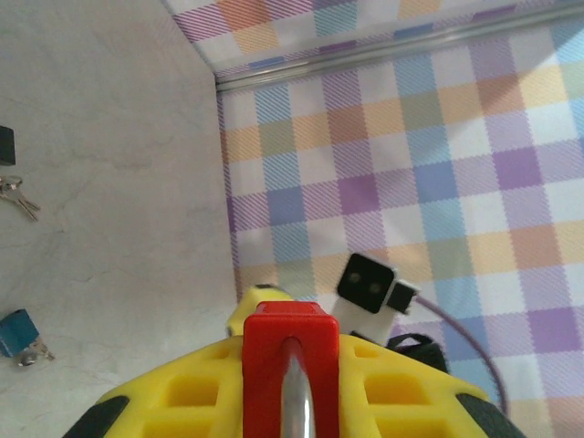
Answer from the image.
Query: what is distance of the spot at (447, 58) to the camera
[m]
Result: 0.848 meters
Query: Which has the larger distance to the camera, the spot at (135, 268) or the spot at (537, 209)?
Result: the spot at (537, 209)
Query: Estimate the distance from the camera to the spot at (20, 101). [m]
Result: 0.299 meters
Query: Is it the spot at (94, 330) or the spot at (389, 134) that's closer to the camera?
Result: the spot at (94, 330)
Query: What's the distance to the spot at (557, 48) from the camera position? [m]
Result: 0.807 meters
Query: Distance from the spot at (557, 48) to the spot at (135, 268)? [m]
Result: 0.991 meters
